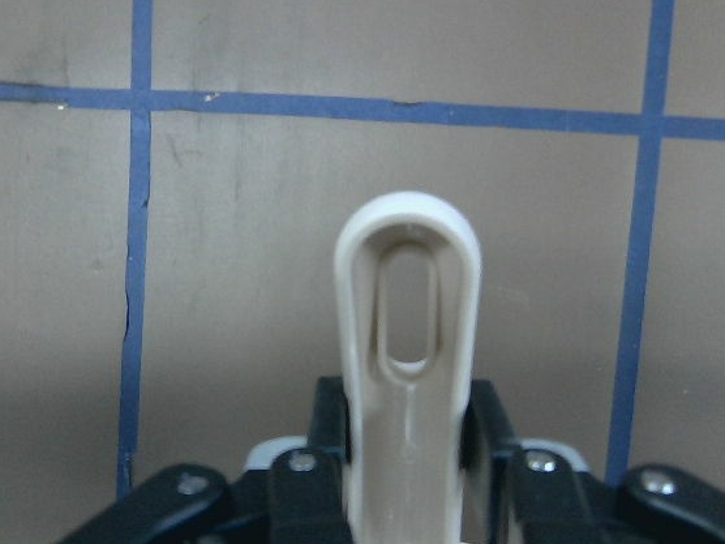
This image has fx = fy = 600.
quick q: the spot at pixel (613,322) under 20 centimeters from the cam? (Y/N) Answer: N
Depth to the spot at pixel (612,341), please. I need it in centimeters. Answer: 27.4
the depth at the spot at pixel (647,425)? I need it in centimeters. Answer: 27.3
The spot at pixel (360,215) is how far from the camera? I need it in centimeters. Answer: 13.8
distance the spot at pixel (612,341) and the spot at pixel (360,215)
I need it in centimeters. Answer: 18.3
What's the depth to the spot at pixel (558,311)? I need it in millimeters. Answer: 276
